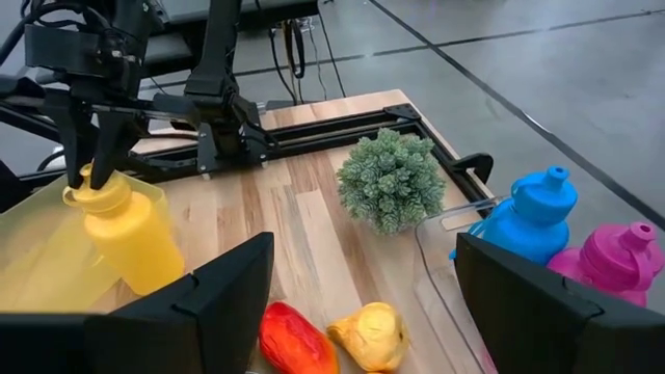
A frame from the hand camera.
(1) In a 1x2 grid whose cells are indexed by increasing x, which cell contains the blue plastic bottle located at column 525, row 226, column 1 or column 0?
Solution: column 1
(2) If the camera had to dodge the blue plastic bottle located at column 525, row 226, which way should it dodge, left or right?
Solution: left
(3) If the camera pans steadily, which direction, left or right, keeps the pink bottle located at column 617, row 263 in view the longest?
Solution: right
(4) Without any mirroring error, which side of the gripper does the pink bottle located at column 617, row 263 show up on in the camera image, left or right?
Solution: right
